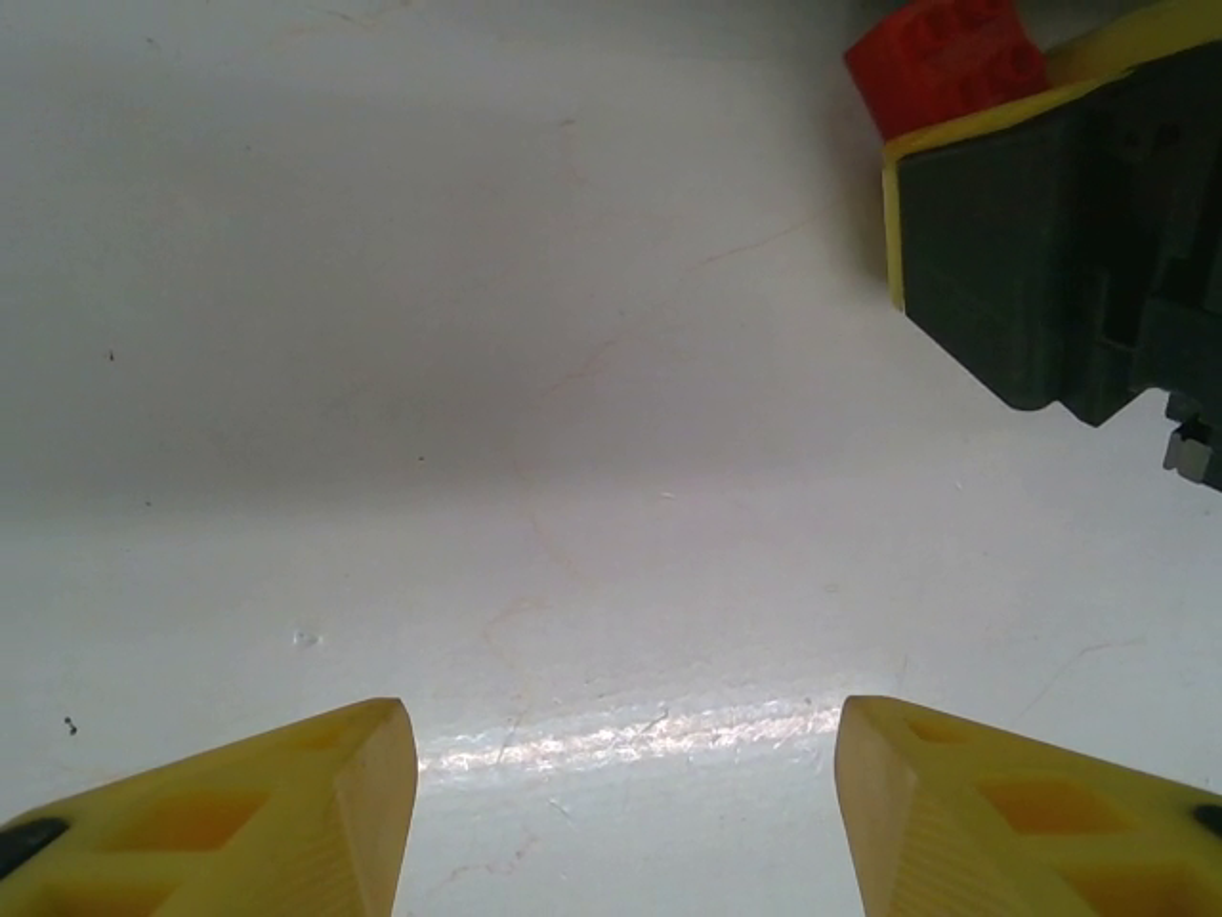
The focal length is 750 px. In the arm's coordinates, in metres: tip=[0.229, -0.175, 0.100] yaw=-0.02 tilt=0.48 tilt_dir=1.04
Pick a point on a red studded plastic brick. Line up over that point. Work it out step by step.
Red studded plastic brick: pixel (940, 62)
Going straight down, the gripper lands at: (534, 595)
Error right in the picture ≈ 0.089 m
Error up in the picture ≈ 0.119 m
Picture right, in the arm's axes = (cos(yaw), sin(yaw)) = (cos(-0.02), sin(-0.02)) = (1.000, -0.020)
Picture up, in the arm's axes = (-sin(yaw), cos(yaw)) = (0.020, 1.000)
Move = error right * picture right + error up * picture up = 0.089 * (1.000, -0.020) + 0.119 * (0.020, 1.000) = (0.091, 0.117) m
Target = tip + move = (0.229, -0.175) + (0.091, 0.117) = (0.320, -0.058) m
Distance to move = sqrt(0.091^2 + 0.117^2) = 0.148 m
Lined up before moving (within 0.02 m)? 0.148 >= 0.02, so no
